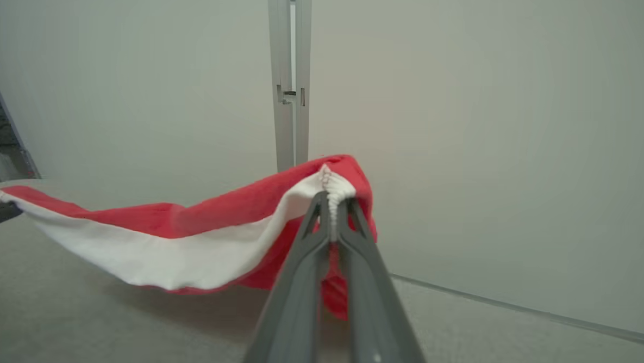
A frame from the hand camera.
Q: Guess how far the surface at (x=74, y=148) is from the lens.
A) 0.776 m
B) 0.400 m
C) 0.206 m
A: A)
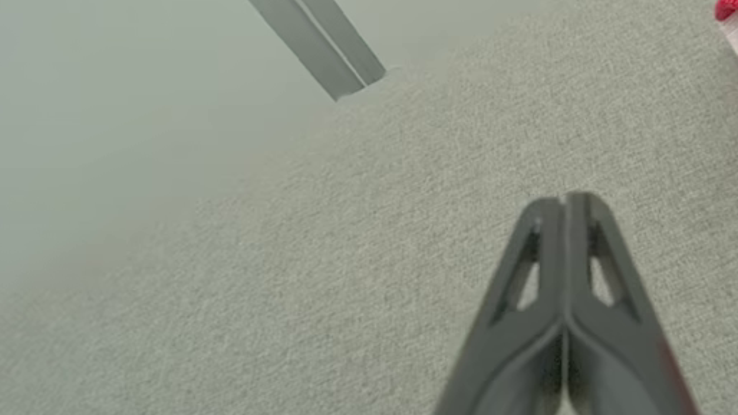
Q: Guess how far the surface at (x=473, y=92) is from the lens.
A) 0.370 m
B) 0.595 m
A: A)
